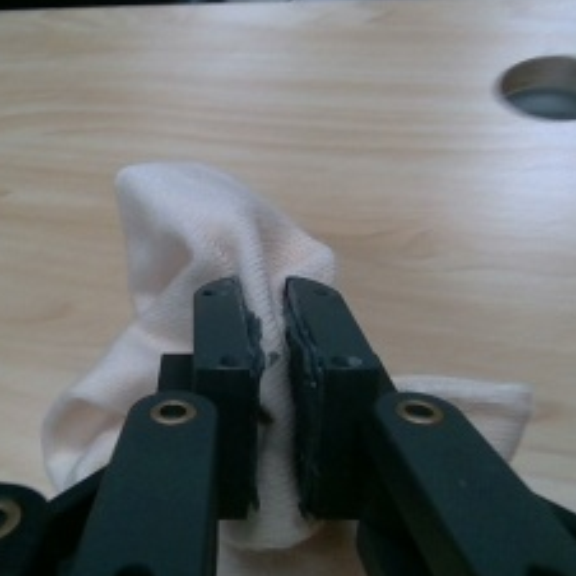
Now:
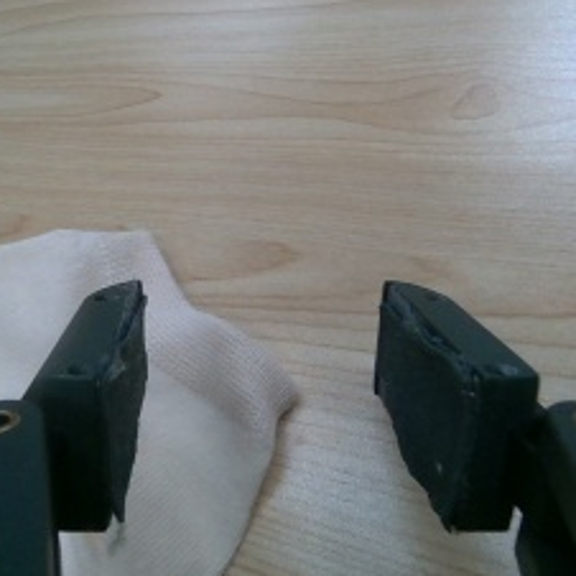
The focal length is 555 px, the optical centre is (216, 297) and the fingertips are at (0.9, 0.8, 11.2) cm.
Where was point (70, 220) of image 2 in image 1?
[106, 311]
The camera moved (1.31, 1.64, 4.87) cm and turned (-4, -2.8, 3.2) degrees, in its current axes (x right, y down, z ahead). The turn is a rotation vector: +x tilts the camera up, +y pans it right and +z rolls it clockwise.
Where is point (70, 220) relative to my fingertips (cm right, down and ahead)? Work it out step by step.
Same point in image 1: (106, 311)
Lens distortion: small
Without the rotation = (106, 311) rotated by (4, 2.8, -3.2) degrees = (134, 278)
Disparity in x = 134 - 70 = 64 px
Pixels from centre = 134 - 216 = -82 px
Depth = (focal length × move right - pixels from centre × move ahead) / disparity = (555 × 1.31 - (-82) × 4.87) / 64 = (727.05 - (-399.34)) / 64 = 1126.39 / 64 = 17.6 cm
Right of the camera = (x - centre x) × depth / focal length = (70 - 216) × 17.6 / 555 = -4.6 cm
Down from the camera = (y - centre y) × depth / focal length = (220 - 297) × 17.6 / 555 = -2.4 cm
Offset = (right, down, depth) - fingertips = (-4.6, -2.4, 17.6) - (0.9, 0.8, 11.2) = (-5.5, -3.2, 6.4) cm
Between the fingers? no
